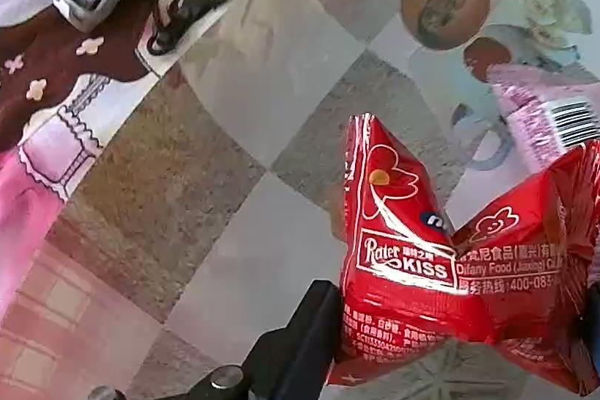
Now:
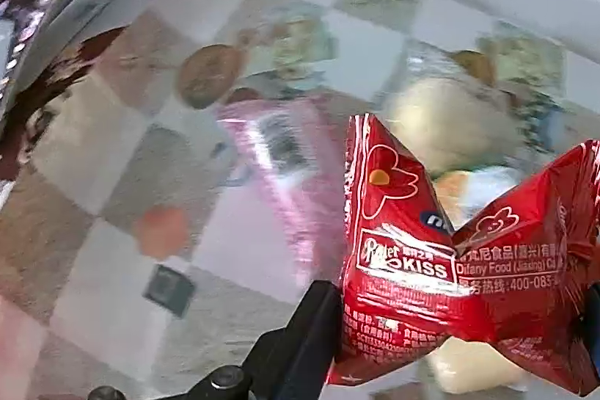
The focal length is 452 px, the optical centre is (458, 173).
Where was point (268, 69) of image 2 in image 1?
[520, 24]
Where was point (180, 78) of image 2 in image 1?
[407, 0]
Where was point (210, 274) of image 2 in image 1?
hidden
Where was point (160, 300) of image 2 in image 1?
hidden
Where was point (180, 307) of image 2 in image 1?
hidden
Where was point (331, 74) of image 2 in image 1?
[586, 53]
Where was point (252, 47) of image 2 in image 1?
out of view
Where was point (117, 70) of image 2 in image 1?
out of view
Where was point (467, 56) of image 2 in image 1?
out of view
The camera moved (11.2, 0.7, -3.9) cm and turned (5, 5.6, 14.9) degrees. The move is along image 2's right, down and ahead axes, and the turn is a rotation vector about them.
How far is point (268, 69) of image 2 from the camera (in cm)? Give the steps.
In image 1: (520, 24)
Lens distortion: too large to triangulate
Depth by eye ≈ 26.4 cm
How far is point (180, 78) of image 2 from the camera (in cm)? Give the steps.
In image 1: (407, 0)
Lens distortion: too large to triangulate
Depth by eye ≈ 23.8 cm
